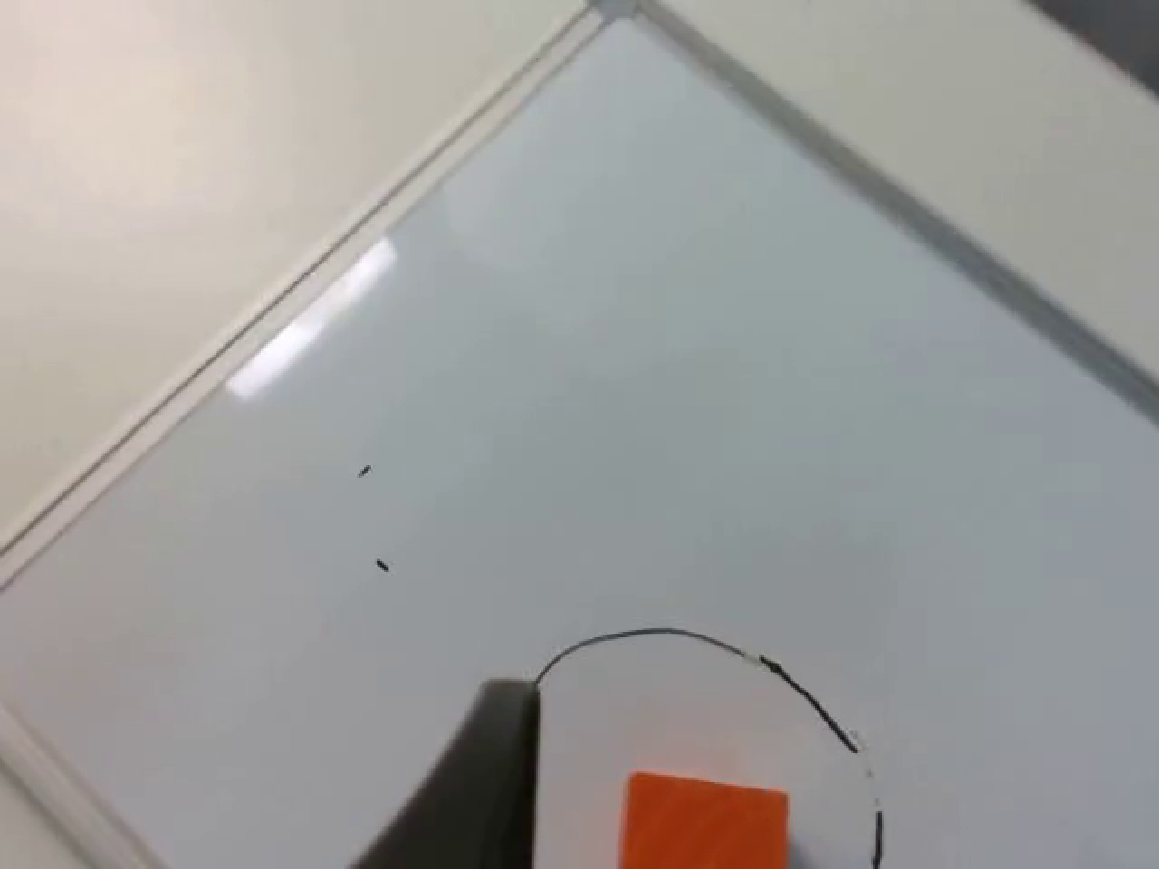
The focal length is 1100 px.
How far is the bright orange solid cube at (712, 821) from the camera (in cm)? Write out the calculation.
True size ≈ 4.8 cm
Endpoints: (625, 821), (786, 821)
Size in the image = 786 - 625 = 161 px
Depth = focal length × true size / size in the image = 1100 × 4.8 / 161 = 32.8 cm
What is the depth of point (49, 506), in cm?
42.4
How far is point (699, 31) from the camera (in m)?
0.477
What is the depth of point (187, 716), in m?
0.398
